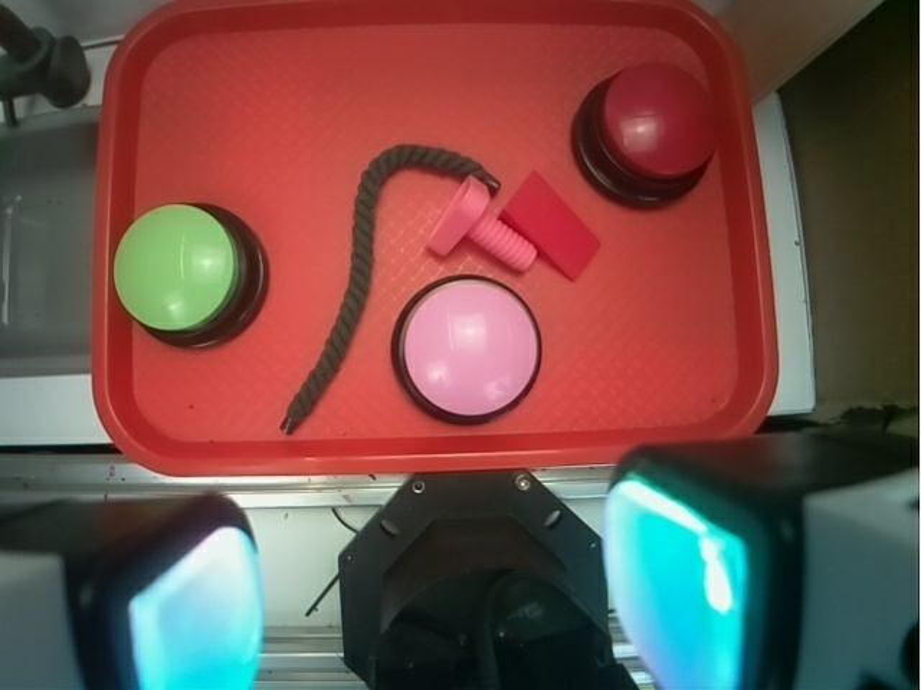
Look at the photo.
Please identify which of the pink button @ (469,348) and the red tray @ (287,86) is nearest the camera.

The pink button

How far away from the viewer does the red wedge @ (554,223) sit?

Approx. 27.8 cm

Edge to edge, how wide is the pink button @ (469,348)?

Approx. 7.9 cm

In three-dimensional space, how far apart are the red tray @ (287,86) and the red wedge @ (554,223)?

Approx. 19.1 cm

